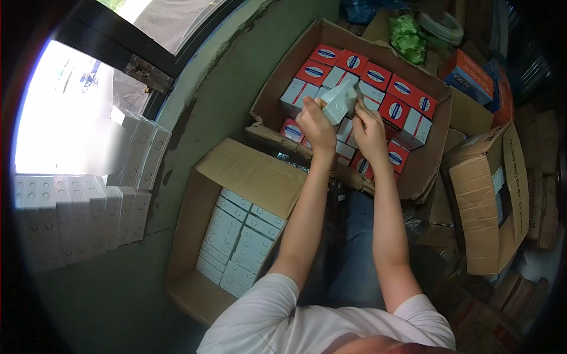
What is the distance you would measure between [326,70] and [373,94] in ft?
0.72

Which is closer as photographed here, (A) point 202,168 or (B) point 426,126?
(A) point 202,168

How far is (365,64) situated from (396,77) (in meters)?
0.15

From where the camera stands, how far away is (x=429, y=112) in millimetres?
575

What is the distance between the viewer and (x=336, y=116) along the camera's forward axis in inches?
12.60

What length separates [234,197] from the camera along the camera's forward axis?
620 mm

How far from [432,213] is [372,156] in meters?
0.49

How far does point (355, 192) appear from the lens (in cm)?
57.0

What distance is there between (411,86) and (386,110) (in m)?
0.20

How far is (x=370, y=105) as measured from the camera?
0.63 metres

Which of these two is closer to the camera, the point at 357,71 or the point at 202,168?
the point at 202,168

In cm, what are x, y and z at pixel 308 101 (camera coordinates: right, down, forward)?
(2.4, -12.9, 27.1)

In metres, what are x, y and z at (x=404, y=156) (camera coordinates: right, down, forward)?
(0.535, -0.123, 0.751)

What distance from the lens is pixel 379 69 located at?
617 millimetres

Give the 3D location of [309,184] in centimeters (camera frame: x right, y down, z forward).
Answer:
(2.9, 0.5, 33.7)

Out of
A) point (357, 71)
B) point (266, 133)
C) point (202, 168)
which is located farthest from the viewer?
point (357, 71)

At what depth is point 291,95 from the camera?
0.66 m

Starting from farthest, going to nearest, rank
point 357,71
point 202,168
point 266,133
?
point 357,71 → point 266,133 → point 202,168

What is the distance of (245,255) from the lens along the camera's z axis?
24.11 inches

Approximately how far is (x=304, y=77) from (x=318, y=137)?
50.2cm

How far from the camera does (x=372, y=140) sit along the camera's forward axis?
0.32 metres

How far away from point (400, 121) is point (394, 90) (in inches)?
5.52
